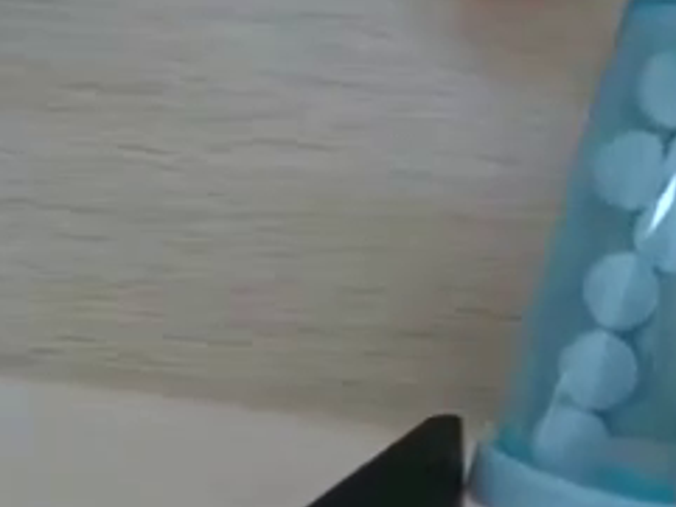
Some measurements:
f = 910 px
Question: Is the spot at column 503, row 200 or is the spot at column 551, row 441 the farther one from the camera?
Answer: spot at column 503, row 200

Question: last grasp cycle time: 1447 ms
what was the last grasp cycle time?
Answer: The last grasp cycle took 1447 ms.

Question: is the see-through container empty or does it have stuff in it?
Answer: It has several round white pieces inside.

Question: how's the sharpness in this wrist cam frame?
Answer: soft and blurry

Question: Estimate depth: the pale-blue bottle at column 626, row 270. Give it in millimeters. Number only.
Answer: 110

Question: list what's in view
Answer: translucent blue container with round white pieces, wood-grain surface, black pointed gripper tip

